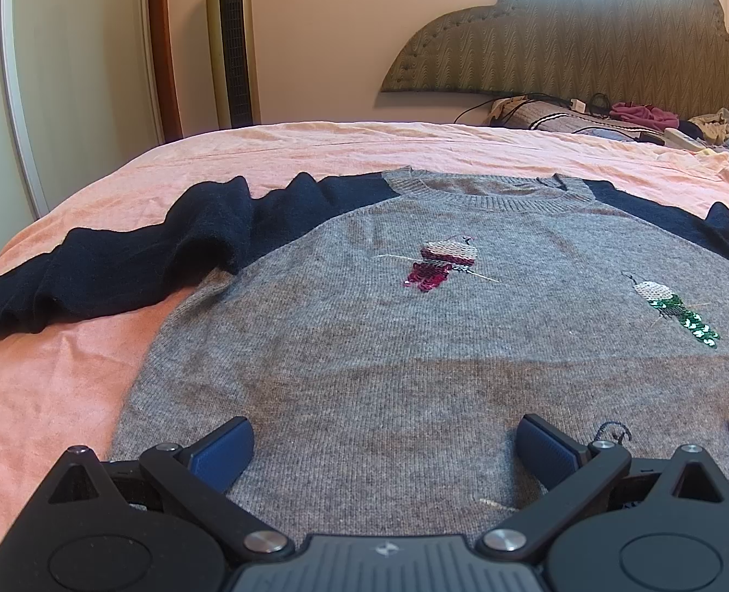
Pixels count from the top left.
(1) What's the distance from my viewpoint to the surface at 191,254 in meters? Roughly is fine. Leave out the unit.
Solution: 0.21
(2) What's the front-to-back distance from the surface at 552,267 to the surface at 637,161, relative to the camera in meters? Roughly is fine. Leave out the unit.
Solution: 0.25
(3) Estimate the real-world distance between the surface at 598,281 and the surface at 288,103. (in meters) Roughly is fine. Leave out the unit.
Solution: 1.27
(4) More than 0.38m between the camera and the surface at 598,281? Answer yes or no.
Solution: No.
